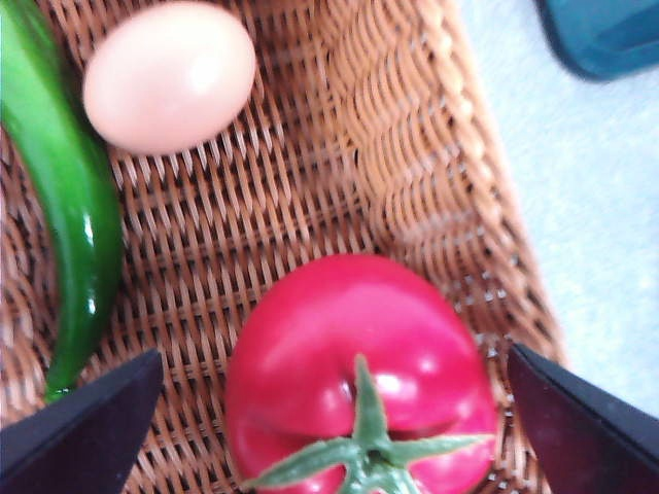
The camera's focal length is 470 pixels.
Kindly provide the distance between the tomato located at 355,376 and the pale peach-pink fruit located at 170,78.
0.113 m
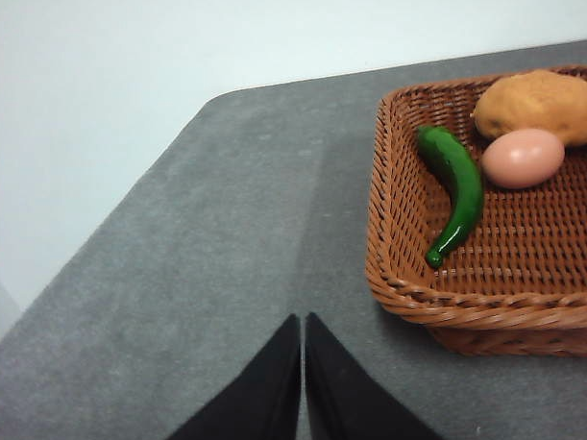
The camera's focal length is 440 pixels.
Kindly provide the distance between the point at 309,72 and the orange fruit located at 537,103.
0.444 m
